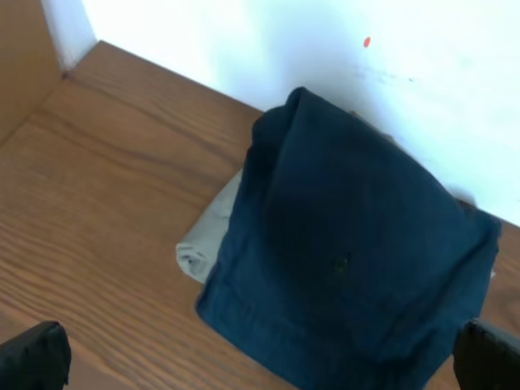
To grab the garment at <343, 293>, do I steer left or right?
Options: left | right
right
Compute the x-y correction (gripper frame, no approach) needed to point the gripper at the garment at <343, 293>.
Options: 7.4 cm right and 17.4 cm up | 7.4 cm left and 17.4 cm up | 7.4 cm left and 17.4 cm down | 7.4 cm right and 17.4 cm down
7.4 cm right and 17.4 cm down
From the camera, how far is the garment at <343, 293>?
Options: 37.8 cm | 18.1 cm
37.8 cm
